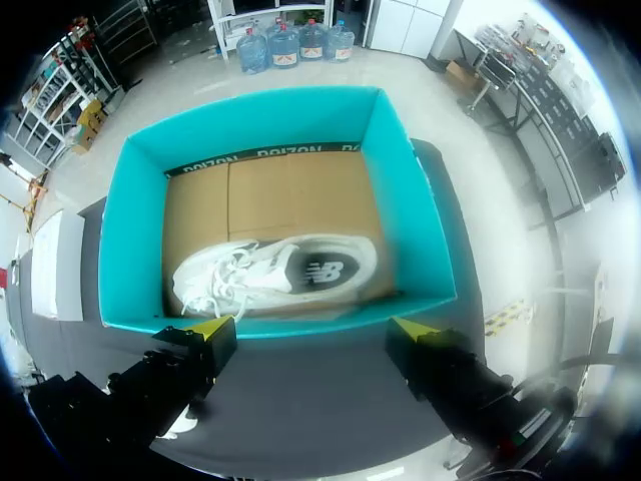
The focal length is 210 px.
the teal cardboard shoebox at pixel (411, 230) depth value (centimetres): 24.4
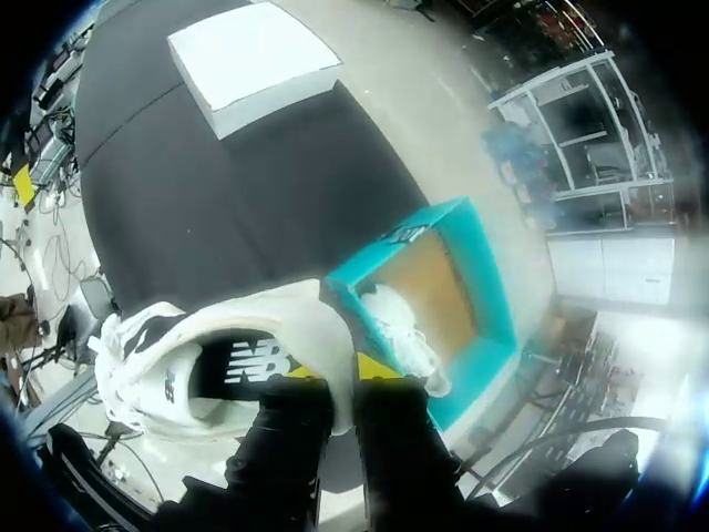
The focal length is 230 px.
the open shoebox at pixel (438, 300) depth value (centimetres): 53.1
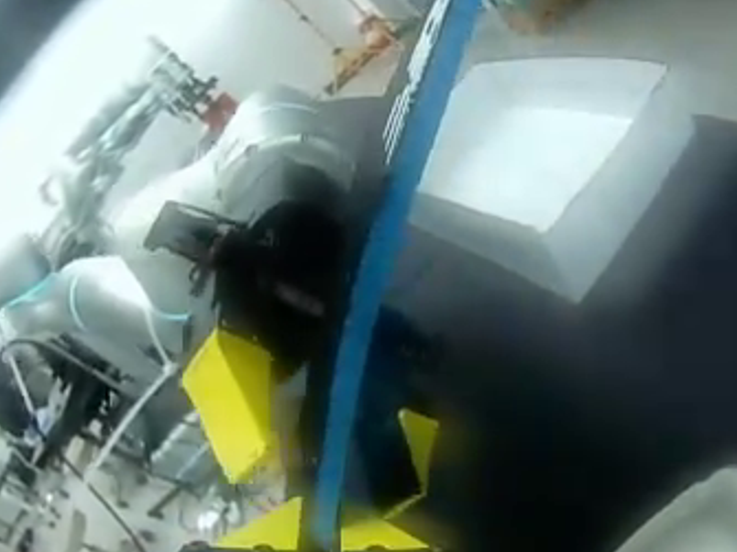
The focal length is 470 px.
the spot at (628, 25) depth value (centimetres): 214.0
